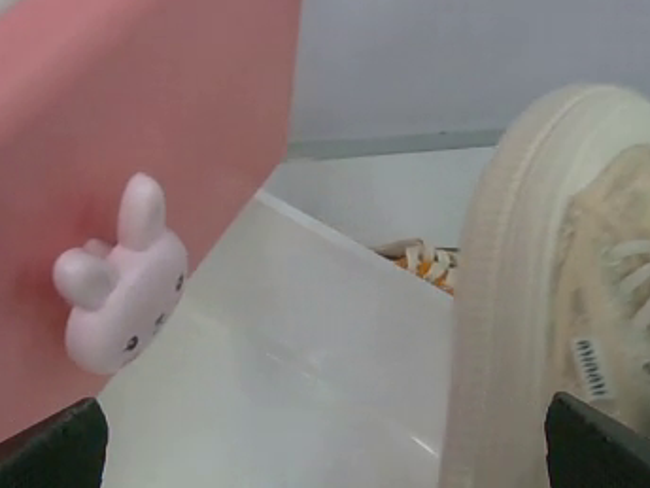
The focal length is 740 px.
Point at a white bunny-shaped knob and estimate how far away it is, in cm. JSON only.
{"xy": [121, 288], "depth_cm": 23.1}
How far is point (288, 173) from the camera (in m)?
0.761
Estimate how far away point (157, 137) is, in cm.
25.1
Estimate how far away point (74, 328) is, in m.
0.231
